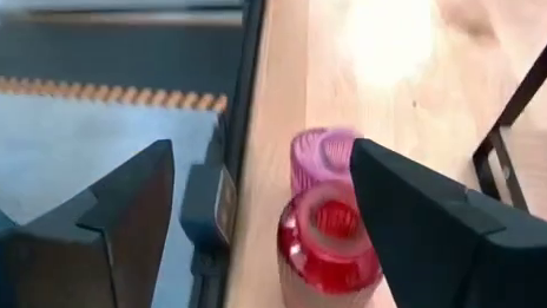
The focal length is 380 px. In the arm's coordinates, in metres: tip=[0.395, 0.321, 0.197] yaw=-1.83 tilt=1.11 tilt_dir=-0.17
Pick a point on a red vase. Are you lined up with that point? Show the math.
Red vase: at (329, 240)
Where the gripper would land if it went straight down: (278, 260)
Error right in the image ≈ 0.021 m
Error up in the image ≈ 0.002 m
Image right, in the arm's axes = (cos(yaw), sin(yaw)) = (cos(-1.83), sin(-1.83)) = (-0.256, -0.967)
Image up, in the arm's axes = (-sin(yaw), cos(yaw)) = (0.967, -0.256)
Move = error right × image right + error up × image up = 0.021 × (-0.256, -0.967) + 0.002 × (0.967, -0.256) = (-0.003, -0.021) m
New position = tip + move = (0.395, 0.321) + (-0.003, -0.021) = (0.392, 0.300) m
Distance to move = √((-0.003)² + (-0.021)²) = 0.021 m
Lined up (within 0.02 m)? 0.021 ≥ 0.02, so no
